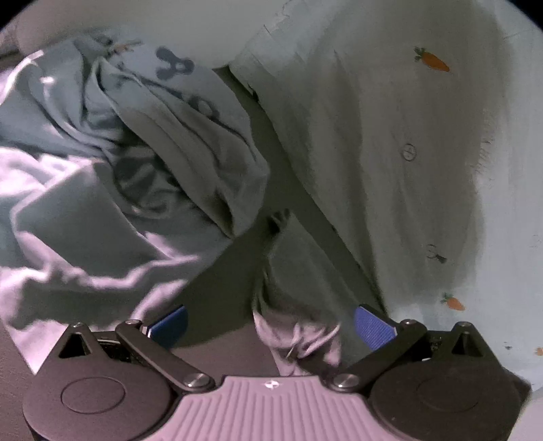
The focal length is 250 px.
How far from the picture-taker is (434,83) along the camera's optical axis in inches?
11.81

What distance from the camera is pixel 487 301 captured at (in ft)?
1.392

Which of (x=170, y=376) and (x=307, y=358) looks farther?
(x=307, y=358)

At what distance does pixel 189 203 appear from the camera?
0.641 ft

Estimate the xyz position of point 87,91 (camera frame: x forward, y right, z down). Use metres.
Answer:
(0.122, -0.137, -0.111)

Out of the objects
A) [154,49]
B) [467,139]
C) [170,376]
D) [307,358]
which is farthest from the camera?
[467,139]

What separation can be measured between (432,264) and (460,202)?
0.466 ft

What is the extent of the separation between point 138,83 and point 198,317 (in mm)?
193

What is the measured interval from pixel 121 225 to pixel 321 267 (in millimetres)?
267

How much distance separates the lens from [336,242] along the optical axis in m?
0.439

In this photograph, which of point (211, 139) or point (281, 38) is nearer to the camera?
point (211, 139)

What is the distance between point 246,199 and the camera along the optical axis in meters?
0.239

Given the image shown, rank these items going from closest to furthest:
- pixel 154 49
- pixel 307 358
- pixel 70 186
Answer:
1. pixel 70 186
2. pixel 154 49
3. pixel 307 358

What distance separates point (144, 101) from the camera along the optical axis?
0.157 metres

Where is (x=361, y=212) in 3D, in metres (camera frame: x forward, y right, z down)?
(0.441, 0.160, -0.055)

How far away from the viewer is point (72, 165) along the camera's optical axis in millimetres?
117

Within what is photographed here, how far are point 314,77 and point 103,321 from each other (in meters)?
0.438

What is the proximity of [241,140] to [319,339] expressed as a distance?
0.228 m

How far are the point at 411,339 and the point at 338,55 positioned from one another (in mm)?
435

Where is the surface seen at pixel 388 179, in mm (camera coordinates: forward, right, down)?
(404, 202, -112)

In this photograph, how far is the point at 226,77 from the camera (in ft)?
1.201

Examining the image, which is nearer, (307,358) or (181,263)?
(181,263)

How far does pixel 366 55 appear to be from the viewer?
31.5 cm
